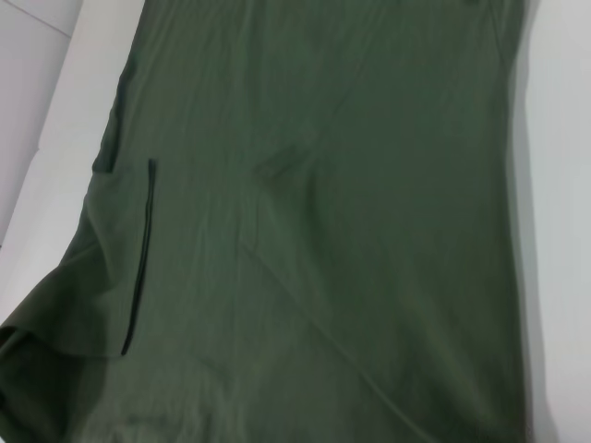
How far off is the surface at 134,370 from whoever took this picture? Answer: 421 mm from the camera.
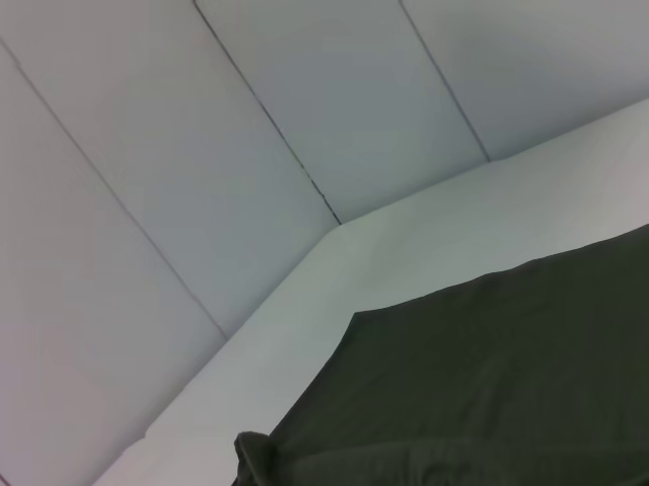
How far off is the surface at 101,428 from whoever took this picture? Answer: 892 mm from the camera.
